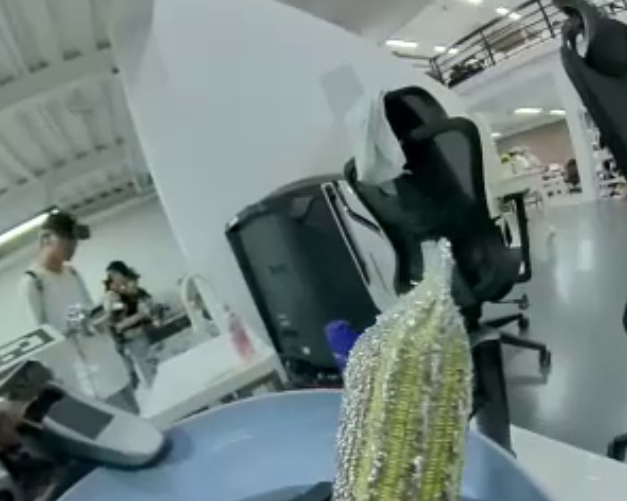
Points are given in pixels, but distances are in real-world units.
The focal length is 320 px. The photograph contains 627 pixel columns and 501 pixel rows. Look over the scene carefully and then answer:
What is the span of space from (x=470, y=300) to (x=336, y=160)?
163.7 cm

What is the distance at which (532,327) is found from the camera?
1438 mm

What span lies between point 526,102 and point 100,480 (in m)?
6.346

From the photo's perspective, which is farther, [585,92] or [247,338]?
[247,338]

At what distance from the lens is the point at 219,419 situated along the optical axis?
6.58 inches

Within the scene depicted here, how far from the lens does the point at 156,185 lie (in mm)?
1771

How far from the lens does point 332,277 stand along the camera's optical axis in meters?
1.571

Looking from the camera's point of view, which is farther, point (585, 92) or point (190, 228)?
point (190, 228)

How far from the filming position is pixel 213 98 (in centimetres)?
203.4

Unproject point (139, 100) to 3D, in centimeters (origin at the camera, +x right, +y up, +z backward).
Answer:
(-100.1, 89.0, -178.1)

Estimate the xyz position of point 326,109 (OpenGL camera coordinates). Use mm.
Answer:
(79, 1091, -2485)

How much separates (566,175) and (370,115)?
5075 millimetres

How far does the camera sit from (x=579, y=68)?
1.459ft

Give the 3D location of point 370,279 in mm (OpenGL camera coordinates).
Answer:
(301, -146, -1676)

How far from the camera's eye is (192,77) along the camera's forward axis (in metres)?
1.983

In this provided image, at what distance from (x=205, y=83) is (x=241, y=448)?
230.5 centimetres

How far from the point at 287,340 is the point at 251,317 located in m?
0.279

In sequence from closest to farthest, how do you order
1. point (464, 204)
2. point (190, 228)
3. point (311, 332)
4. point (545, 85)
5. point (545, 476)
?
point (545, 476) < point (464, 204) < point (311, 332) < point (190, 228) < point (545, 85)

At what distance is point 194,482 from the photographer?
0.142 meters

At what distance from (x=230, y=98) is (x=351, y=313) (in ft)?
5.214

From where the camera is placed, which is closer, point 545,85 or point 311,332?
point 311,332

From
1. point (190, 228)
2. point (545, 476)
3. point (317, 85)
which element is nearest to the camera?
point (545, 476)

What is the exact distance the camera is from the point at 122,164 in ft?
12.257
